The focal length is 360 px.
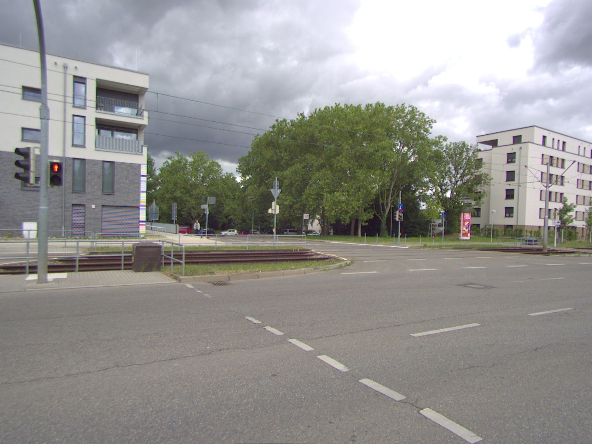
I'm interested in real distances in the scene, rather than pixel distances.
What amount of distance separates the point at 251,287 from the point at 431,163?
49412 mm

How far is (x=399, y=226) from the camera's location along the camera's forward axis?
208 feet

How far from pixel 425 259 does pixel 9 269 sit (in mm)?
15609

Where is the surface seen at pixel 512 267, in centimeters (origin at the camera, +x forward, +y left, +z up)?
(1472, -844, -171)

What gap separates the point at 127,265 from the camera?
12264 mm

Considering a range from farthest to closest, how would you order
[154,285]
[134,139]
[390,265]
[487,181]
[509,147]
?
[487,181]
[509,147]
[134,139]
[390,265]
[154,285]

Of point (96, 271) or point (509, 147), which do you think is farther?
point (509, 147)

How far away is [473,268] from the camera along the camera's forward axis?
1363cm

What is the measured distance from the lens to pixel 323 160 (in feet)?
152

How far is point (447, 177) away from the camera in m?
57.1

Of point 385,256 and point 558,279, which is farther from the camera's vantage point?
point 385,256

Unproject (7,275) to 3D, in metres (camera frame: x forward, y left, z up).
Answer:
(9.02, 7.45, -1.33)

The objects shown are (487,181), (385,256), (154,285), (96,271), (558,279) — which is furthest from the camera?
(487,181)

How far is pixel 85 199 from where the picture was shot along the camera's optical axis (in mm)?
27332

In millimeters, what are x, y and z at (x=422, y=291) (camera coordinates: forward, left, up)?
(8631, -2929, -1546)

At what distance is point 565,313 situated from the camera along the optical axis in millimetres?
6698

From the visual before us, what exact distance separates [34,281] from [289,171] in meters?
42.2

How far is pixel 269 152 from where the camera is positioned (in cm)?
5575

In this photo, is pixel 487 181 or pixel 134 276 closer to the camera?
pixel 134 276

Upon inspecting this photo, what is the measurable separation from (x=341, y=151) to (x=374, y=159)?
4.67 meters

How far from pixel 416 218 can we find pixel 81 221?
50.0 m

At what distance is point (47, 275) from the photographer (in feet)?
28.9

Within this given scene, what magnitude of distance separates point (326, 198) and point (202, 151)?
143 feet
